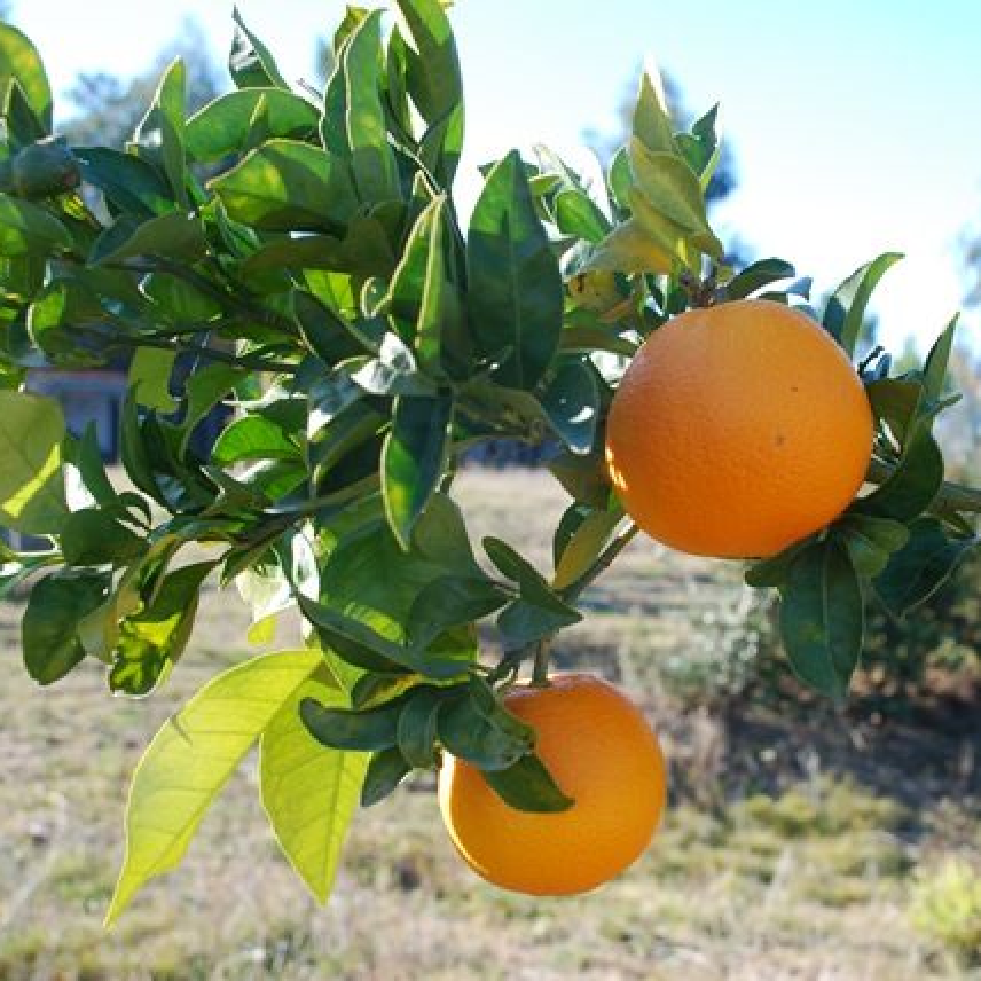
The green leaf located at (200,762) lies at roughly 65.2 cm from the camera.
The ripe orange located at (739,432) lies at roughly 57.5 cm from the camera.
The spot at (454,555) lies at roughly 60.3 cm from the camera.
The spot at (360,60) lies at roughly 57.1 cm from the camera.
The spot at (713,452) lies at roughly 57.3 cm from the camera.
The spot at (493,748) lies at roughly 57.5 cm from the camera.
